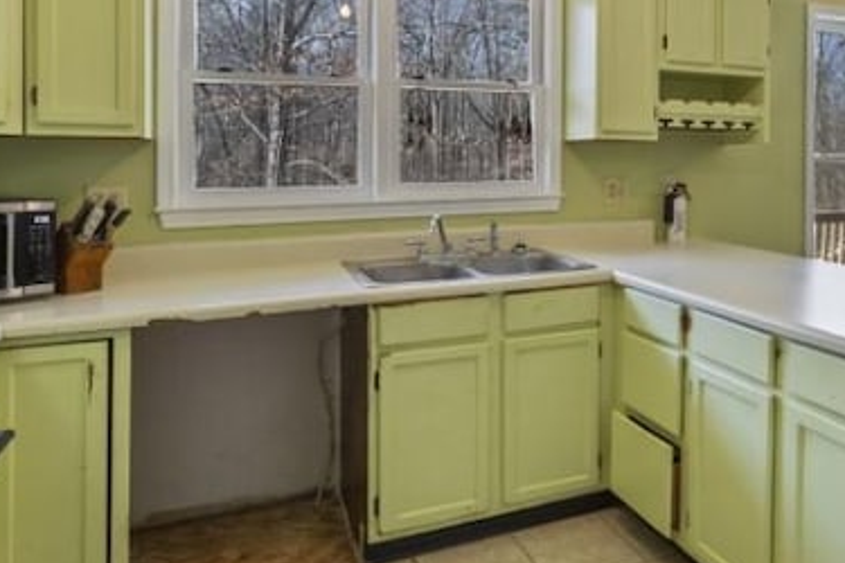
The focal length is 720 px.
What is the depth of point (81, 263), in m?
2.162
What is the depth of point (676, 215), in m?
3.318
